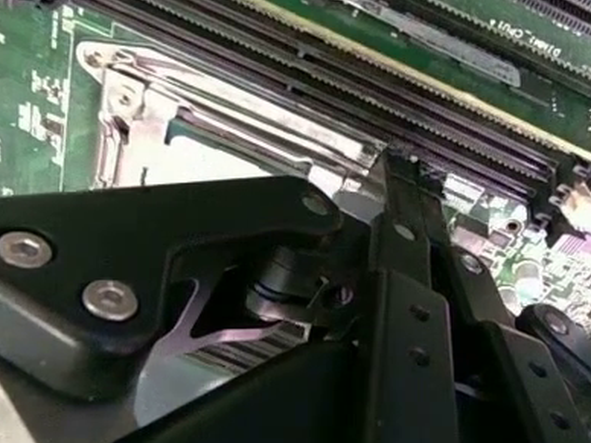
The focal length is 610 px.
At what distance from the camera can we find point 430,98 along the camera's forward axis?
0.149 metres

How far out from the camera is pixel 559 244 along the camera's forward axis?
0.478ft

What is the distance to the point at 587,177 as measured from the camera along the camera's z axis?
0.463 feet

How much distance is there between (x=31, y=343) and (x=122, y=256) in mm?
16

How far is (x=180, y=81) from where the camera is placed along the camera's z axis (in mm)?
166

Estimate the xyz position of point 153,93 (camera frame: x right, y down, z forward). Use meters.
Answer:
(-0.038, -0.034, 0.167)

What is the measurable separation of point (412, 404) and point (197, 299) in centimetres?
4.1

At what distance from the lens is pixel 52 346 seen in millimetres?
69

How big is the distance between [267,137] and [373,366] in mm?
103

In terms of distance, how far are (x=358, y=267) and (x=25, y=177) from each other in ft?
0.462

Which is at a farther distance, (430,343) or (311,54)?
(311,54)

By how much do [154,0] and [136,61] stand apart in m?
0.018

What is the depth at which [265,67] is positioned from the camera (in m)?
0.155

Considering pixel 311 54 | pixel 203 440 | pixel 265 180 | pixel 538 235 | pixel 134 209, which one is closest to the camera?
pixel 203 440

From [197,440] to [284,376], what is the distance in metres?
0.016

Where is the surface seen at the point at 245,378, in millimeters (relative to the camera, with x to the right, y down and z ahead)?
(-6, 20, 77)

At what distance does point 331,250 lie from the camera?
4.44 inches

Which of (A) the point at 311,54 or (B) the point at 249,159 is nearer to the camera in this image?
(A) the point at 311,54

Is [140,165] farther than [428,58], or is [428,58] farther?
[140,165]

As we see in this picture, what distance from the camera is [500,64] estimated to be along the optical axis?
0.127 m

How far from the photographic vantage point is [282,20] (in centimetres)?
15.1

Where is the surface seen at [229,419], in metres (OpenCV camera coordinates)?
(-0.007, 0.022, 0.069)

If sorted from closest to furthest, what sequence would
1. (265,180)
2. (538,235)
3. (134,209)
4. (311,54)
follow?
(134,209) → (265,180) → (311,54) → (538,235)
